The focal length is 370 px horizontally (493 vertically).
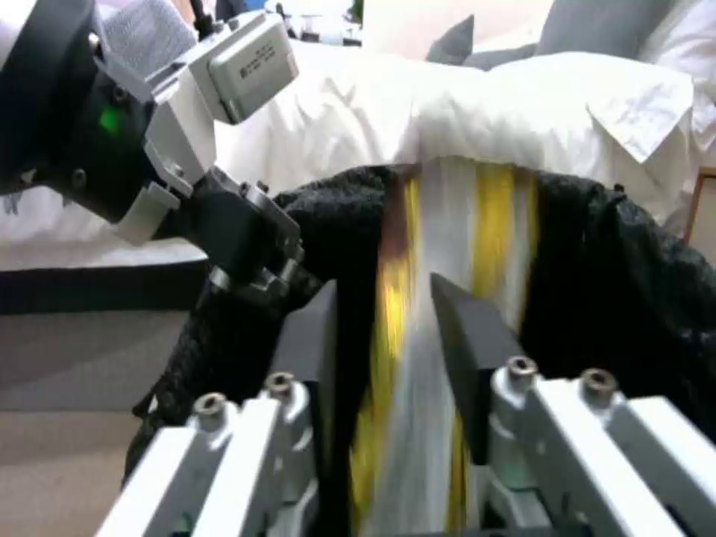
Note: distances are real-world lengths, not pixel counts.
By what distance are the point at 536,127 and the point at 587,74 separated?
0.645 ft

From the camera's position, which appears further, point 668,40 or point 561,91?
point 668,40

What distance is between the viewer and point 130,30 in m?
0.559

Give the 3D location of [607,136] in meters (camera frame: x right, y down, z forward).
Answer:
(0.508, -0.194, 0.741)

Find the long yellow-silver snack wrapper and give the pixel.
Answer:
(418, 373)

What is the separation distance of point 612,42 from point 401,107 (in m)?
0.704

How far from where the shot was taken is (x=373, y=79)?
0.649m

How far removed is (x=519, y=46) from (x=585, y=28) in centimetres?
45.6

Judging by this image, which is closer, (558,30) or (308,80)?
(308,80)

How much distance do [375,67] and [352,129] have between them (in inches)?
3.99

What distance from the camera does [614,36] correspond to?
957mm

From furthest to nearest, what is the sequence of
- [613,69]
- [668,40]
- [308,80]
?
[668,40]
[613,69]
[308,80]

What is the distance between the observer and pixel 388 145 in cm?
64.8

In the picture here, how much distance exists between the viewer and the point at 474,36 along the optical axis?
5.752ft

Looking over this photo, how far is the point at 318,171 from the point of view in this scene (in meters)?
0.621

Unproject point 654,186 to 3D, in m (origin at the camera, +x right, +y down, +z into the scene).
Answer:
(0.631, -0.122, 0.773)

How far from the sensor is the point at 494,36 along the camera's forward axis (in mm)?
1676

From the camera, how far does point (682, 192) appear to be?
2.785 feet
